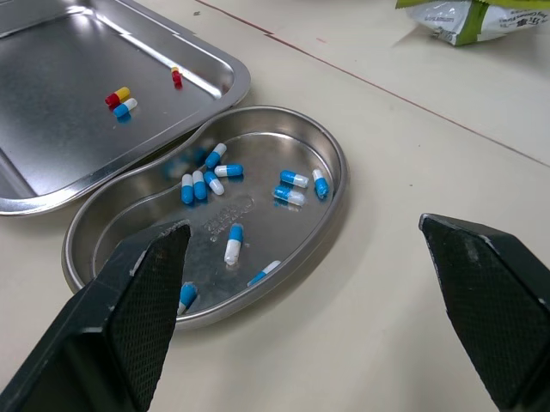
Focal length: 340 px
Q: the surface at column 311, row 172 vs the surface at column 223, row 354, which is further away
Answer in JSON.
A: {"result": "surface at column 311, row 172"}
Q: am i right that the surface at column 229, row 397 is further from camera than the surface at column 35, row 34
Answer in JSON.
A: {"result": false}
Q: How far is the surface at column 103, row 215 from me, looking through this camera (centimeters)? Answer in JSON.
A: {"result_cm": 19.5}
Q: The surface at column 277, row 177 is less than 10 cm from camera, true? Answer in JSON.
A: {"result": false}
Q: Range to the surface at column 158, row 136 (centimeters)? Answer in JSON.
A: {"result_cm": 22.2}
